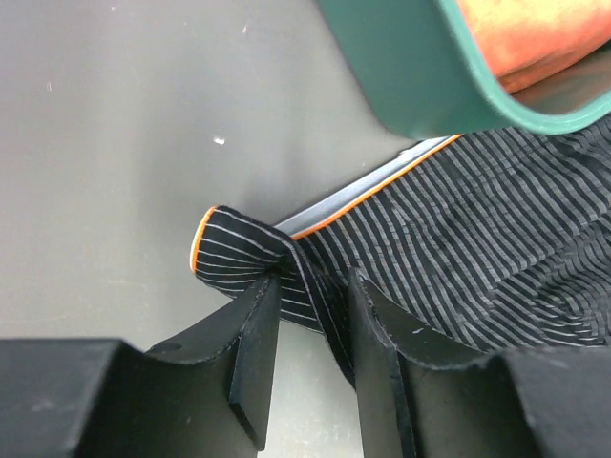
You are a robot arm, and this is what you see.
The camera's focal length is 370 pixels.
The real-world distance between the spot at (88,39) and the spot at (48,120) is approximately 36 millimetres.
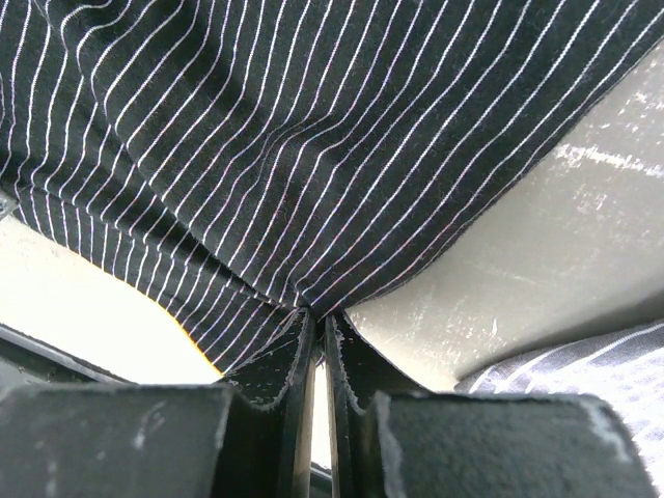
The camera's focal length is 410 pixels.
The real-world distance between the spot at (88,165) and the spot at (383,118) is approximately 103 millimetres.
